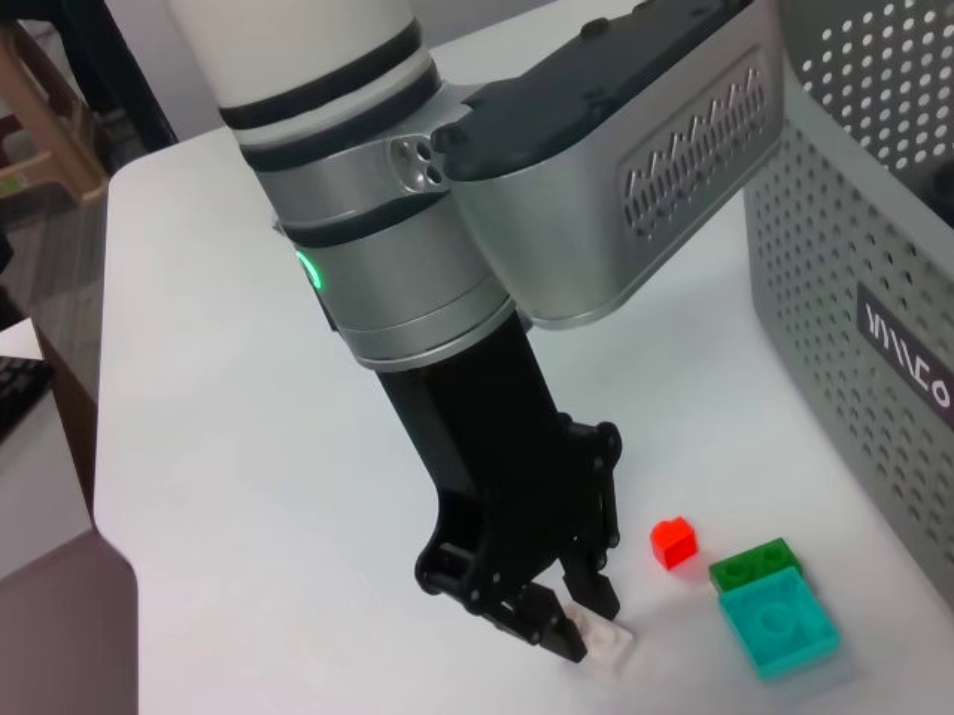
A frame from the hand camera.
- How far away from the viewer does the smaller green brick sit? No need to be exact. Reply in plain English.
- Depth: 35 centimetres.
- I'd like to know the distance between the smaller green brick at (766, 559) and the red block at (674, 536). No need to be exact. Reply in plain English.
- approx 4 centimetres
